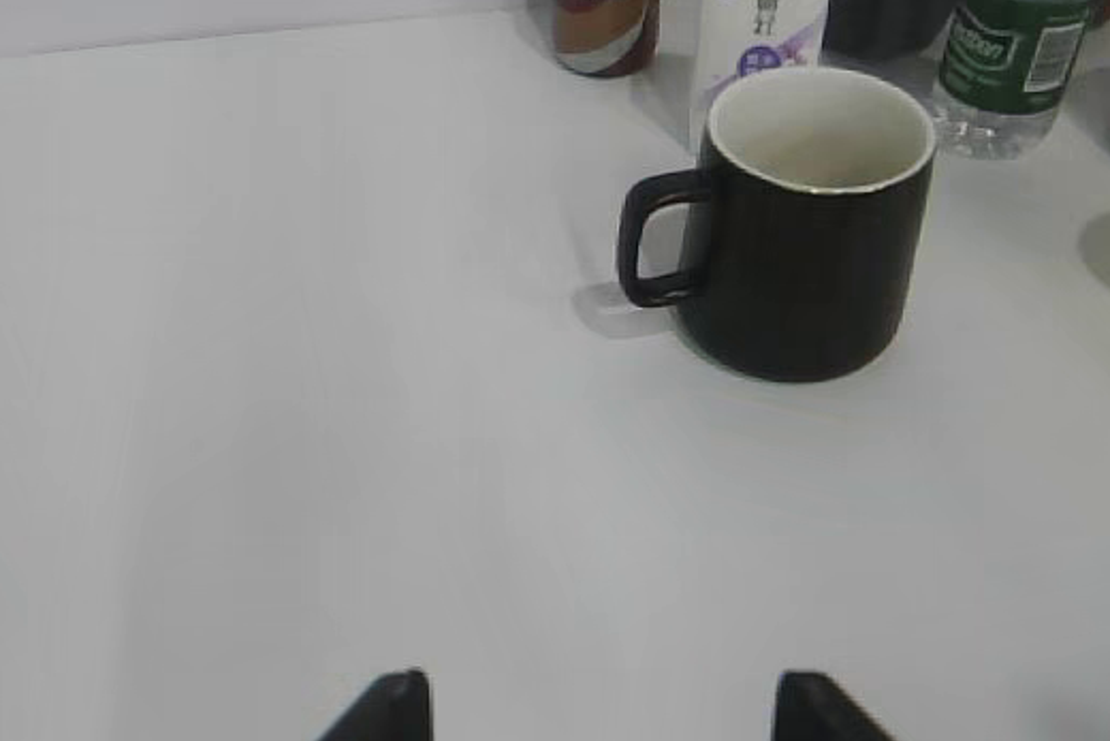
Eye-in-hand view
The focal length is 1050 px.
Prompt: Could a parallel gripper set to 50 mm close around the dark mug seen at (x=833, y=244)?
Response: no

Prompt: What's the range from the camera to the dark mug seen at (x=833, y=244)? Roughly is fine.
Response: 36 cm

